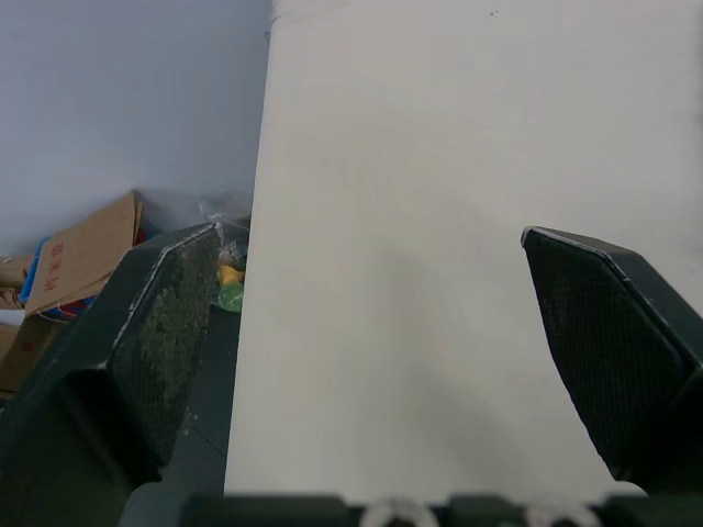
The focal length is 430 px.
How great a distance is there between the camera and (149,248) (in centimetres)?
7.2

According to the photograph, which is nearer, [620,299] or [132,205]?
[620,299]

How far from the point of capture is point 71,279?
0.891 m

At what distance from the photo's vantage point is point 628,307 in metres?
0.065

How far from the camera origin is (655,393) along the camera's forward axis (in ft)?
0.198

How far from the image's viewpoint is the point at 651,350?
61 millimetres

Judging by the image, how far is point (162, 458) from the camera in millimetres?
67

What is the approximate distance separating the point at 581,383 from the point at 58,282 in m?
1.059

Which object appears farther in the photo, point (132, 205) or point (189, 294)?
point (132, 205)

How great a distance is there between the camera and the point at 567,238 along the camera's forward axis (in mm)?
84

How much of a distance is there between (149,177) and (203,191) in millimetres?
105

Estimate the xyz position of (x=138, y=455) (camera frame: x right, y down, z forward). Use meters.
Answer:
(-0.032, 0.029, 0.063)

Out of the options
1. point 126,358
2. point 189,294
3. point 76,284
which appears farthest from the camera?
point 76,284

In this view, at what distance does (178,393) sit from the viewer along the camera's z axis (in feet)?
0.237

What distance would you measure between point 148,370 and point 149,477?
0.73 inches

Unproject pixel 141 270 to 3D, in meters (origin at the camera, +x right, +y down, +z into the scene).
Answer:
(-0.033, 0.001, 0.067)
